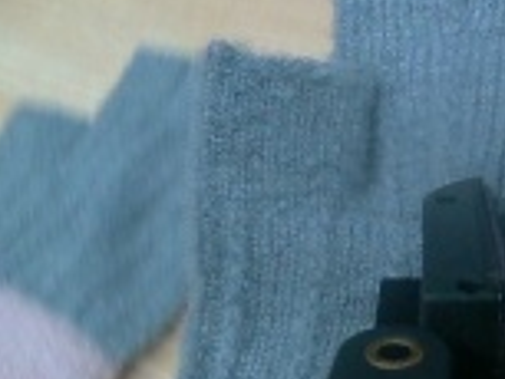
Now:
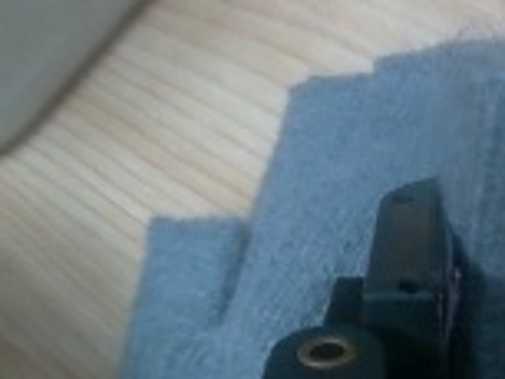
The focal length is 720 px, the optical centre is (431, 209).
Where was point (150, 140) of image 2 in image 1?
out of view
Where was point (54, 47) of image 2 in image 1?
out of view
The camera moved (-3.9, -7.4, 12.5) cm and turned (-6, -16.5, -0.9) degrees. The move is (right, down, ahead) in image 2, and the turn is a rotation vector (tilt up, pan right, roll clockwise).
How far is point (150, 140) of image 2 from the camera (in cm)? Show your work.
Match in image 1: out of view, so can't triangulate
Depth by eye ≈ 20.1 cm
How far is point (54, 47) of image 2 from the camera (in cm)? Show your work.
Match in image 1: out of view, so can't triangulate
Depth by eye ≈ 21.0 cm
